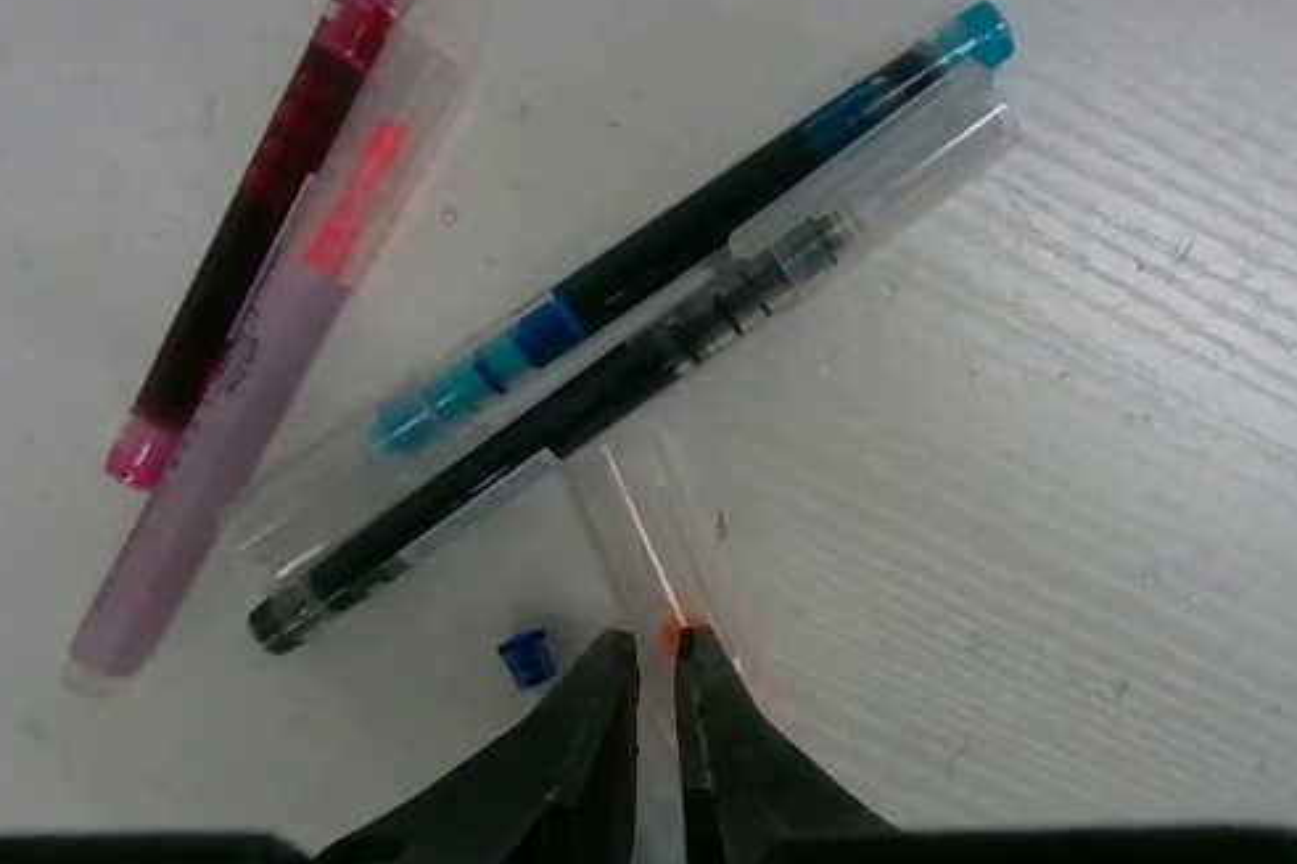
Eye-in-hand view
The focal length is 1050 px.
The width across the pink pen at (339, 228) works out to eleven millimetres.
Judging from the image, the pink pen at (339, 228) is about one hundred twenty millimetres long.
